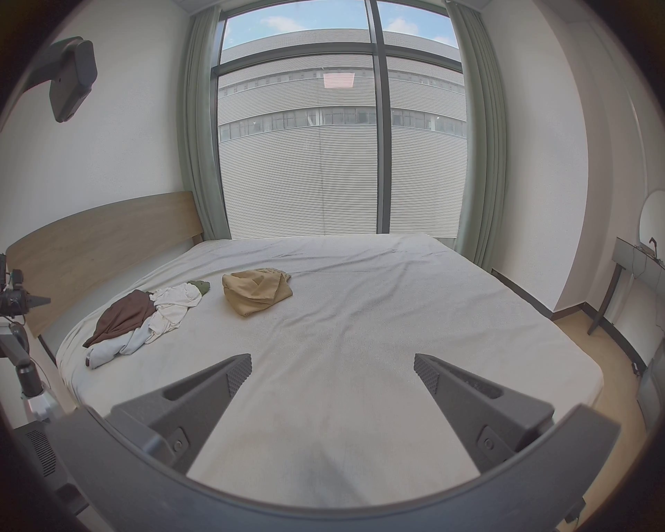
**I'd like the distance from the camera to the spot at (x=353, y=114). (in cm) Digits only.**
115.7

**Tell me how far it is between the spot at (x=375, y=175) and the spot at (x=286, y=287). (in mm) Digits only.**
1215

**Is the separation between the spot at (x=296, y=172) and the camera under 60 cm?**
no

